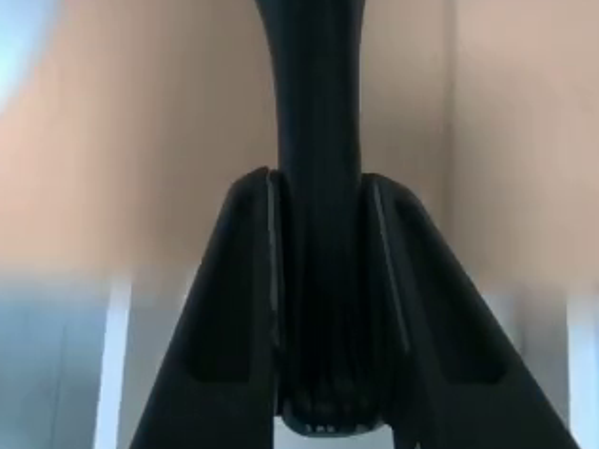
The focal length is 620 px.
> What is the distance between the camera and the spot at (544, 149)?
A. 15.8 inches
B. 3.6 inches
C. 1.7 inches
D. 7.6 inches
D
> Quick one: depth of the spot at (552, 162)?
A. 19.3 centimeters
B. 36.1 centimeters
A
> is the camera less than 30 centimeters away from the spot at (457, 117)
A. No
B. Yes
B
